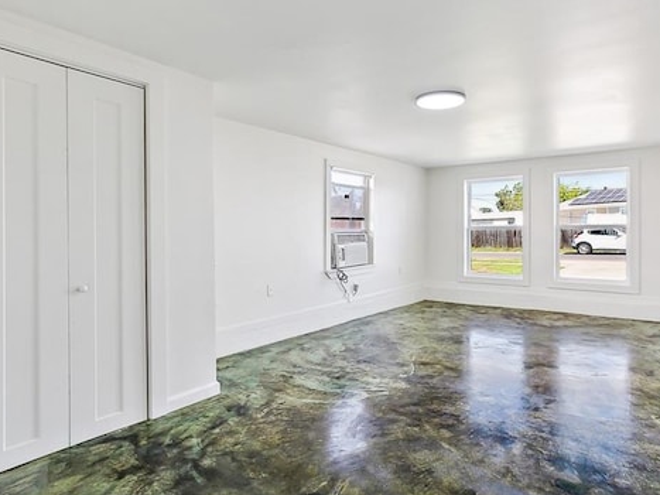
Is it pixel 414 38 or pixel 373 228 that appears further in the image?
pixel 373 228

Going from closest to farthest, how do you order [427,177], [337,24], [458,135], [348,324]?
[337,24], [458,135], [348,324], [427,177]

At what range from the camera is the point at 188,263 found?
3.23 m

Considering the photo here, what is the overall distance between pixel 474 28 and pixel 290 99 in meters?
1.76

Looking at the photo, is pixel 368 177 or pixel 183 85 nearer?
pixel 183 85

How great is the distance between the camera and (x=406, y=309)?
6812mm

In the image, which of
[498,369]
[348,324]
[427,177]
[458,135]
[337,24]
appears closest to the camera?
[337,24]

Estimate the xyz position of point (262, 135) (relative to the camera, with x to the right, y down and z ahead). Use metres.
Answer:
(-0.71, -1.19, 4.81)

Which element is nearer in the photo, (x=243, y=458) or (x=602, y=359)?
(x=243, y=458)

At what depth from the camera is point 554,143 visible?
525cm

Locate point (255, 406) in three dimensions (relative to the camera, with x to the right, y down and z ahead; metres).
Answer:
(-0.51, 1.11, 3.19)

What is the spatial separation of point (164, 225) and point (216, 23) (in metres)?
1.33

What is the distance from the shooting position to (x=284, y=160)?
5.08 metres

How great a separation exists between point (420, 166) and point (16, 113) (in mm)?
5798

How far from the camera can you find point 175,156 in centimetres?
315

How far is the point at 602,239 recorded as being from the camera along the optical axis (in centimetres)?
606

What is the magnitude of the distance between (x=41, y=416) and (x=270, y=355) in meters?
2.13

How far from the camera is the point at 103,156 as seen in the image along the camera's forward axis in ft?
9.25

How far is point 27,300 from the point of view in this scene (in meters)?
2.52

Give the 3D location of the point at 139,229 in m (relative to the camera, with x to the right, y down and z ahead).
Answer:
(-1.21, -0.11, 2.98)

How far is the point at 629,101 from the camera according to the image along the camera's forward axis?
11.7 feet

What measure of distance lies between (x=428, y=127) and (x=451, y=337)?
2330 millimetres

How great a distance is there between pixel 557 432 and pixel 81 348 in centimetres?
284
